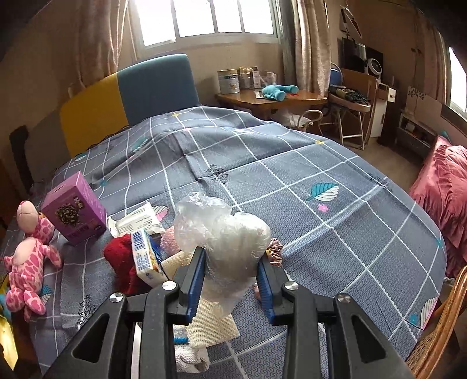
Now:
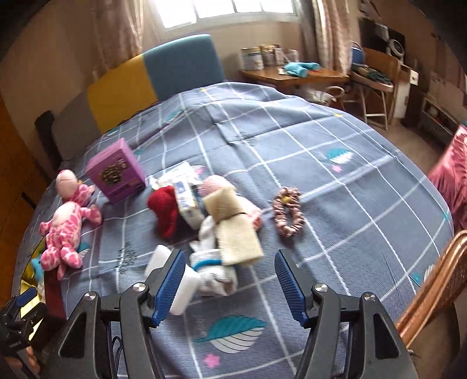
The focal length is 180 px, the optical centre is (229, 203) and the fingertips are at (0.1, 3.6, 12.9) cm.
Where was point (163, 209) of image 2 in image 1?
[120, 265]
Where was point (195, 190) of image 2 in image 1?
[157, 240]
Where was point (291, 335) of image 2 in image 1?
out of view
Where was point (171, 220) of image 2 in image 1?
[130, 279]
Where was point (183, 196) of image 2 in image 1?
[140, 254]
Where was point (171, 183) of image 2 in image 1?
[130, 231]
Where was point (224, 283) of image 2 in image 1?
[194, 364]
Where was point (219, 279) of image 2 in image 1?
[188, 361]
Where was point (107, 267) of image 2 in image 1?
[69, 322]
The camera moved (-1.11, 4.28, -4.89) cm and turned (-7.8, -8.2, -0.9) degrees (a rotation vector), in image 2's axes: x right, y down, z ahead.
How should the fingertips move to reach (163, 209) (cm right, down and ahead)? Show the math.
In image 1: (120, 265)
Lens distortion: too large to triangulate
Depth ~ 28.0 cm
Right of the camera ~ -10.8 cm
Down from the camera ~ 1.0 cm
Offset = (right, down, depth) - fingertips = (-10.8, 1.0, 28.0) - (0.1, 3.6, 12.9) = (-10.9, -2.6, 15.1) cm
Between the fingers? no
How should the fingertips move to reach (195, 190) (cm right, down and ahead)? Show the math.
In image 1: (157, 240)
Lens distortion: too large to triangulate
Depth ~ 32.4 cm
Right of the camera = (x - centre x) * depth / focal length = (195 - 229) * 32.4 / 180 = -6.1 cm
Down from the camera = (y - centre y) * depth / focal length = (190 - 203) * 32.4 / 180 = -2.3 cm
Offset = (right, down, depth) - fingertips = (-6.1, -2.3, 32.4) - (0.1, 3.6, 12.9) = (-6.2, -5.9, 19.5) cm
Between the fingers? no
